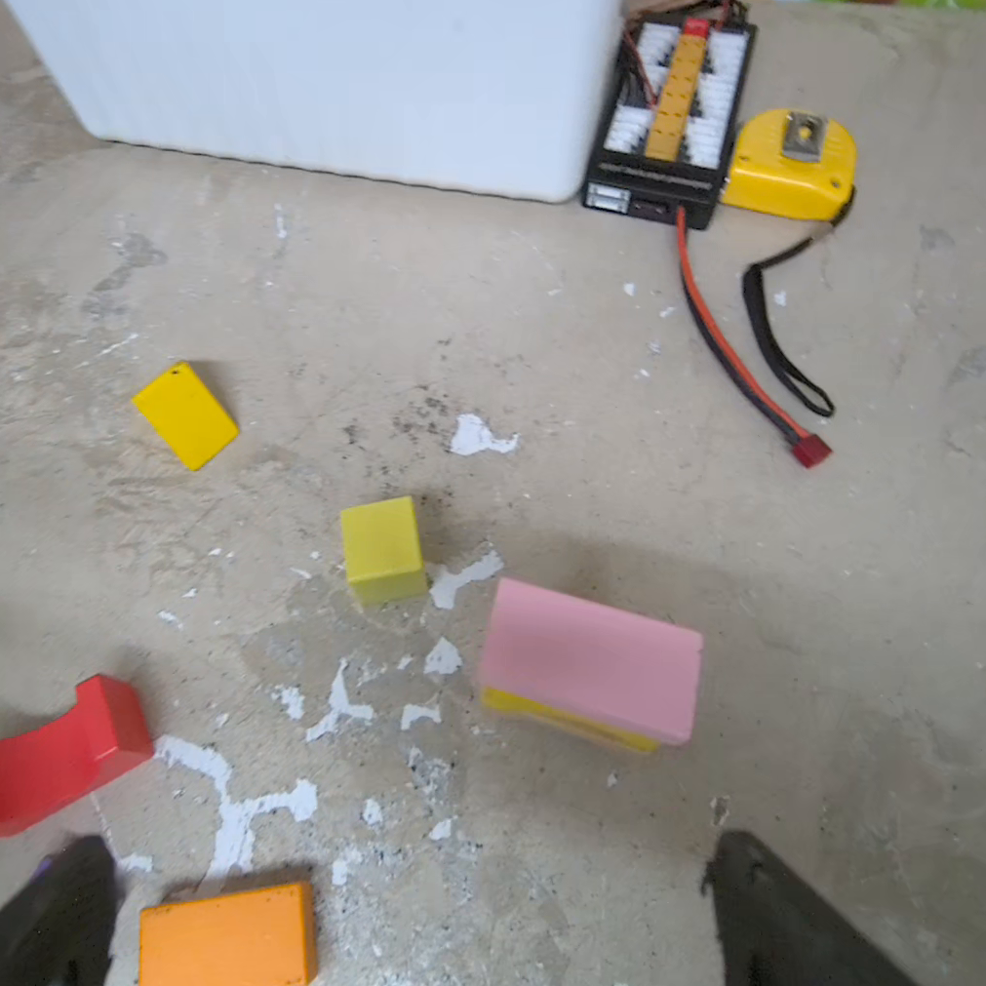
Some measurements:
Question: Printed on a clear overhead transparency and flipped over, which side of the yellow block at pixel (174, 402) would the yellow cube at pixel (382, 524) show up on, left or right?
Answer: Left

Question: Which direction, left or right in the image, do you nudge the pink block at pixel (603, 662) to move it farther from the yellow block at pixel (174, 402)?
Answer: Right

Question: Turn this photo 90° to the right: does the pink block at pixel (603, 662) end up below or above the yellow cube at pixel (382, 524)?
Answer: Below

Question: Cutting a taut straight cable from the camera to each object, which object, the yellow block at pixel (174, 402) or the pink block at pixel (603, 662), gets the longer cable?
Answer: The yellow block

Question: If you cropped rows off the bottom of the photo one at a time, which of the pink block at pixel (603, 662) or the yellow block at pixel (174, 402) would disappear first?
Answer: The pink block

